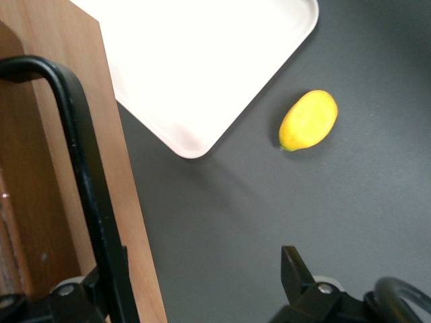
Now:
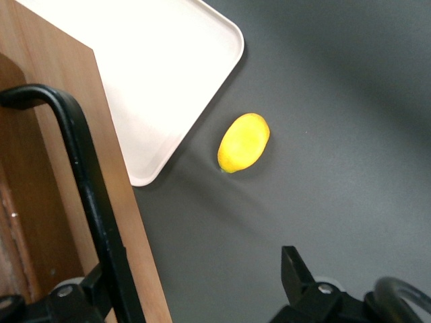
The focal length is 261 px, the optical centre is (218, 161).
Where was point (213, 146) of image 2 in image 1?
[273, 122]
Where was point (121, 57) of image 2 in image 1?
[181, 19]
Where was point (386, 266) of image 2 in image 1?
out of view
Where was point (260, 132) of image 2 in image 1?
[328, 110]
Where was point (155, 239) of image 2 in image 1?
[200, 215]
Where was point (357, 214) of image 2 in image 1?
[415, 205]
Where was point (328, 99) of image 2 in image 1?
[401, 81]
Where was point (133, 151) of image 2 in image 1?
[185, 122]
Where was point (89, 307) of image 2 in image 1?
on the gripper
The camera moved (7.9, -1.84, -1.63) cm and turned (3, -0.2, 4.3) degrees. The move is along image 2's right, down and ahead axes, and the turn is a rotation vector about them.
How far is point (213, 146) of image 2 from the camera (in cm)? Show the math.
In image 1: (273, 122)
Lens distortion: small
Without the rotation = (273, 122) rotated by (-3, 0.2, -4.3) degrees = (271, 132)
Shift in x = 271 − 213 = 58 px
Pixels from centre = 271 − 218 = 53 px
Depth = (focal length × move right − pixels from centre × move ahead) / shift = (261 × 7.9 − 53 × (-1.63)) / 58 = (2061.9 − (-86.39)) / 58 = 2148.29 / 58 = 37.0 cm
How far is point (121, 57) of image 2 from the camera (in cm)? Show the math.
In image 1: (181, 19)
Lens distortion: small
Without the rotation = (181, 19) rotated by (-3, 0.2, -4.3) degrees = (173, 39)
Shift in x = 173 − 121 = 52 px
Pixels from centre = 173 − 218 = -45 px
Depth = (focal length × move right − pixels from centre × move ahead) / shift = (261 × 7.9 − (-45) × (-1.63)) / 52 = (2061.9 − 73.35) / 52 = 1988.55 / 52 = 38.2 cm
